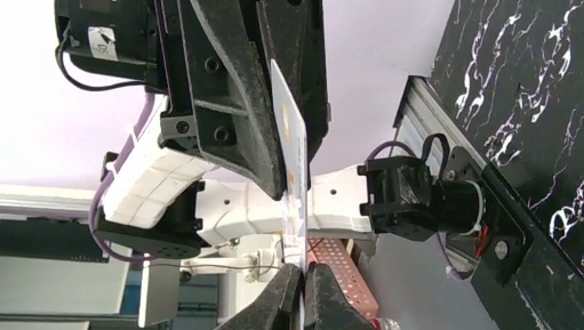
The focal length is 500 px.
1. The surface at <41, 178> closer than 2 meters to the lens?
yes
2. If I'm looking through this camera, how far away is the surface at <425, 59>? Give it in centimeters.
roughly 79.4 centimeters
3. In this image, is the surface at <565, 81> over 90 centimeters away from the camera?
no
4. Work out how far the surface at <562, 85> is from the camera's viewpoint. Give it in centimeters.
roughly 46.0 centimeters
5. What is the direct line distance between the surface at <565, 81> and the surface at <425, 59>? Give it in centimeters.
roughly 35.0 centimeters
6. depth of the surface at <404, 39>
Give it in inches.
roughly 31.0 inches
